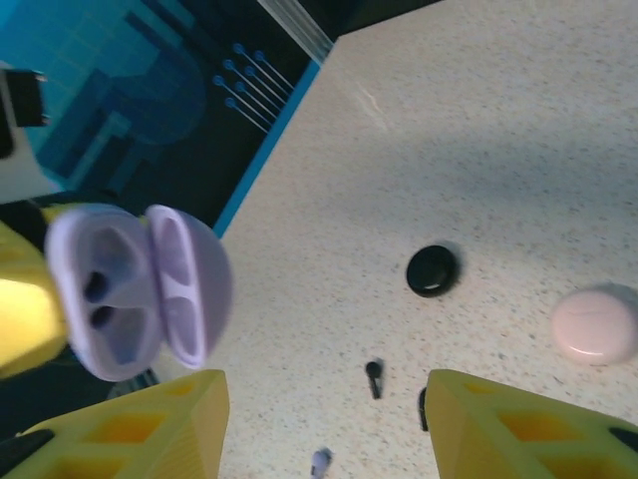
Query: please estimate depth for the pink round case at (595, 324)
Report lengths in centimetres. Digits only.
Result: 24.1
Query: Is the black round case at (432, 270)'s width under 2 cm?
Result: No
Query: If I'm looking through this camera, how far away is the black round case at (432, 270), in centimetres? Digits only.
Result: 34.4
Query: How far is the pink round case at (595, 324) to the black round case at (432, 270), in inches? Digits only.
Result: 5.1
